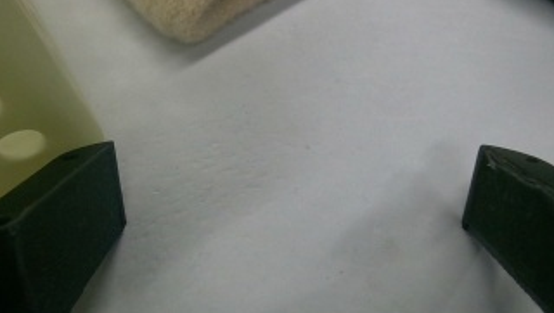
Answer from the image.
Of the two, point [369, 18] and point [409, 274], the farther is point [369, 18].
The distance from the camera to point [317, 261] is 0.093 m.
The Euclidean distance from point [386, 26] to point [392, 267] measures 0.081 m.
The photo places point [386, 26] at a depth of 0.130 m.
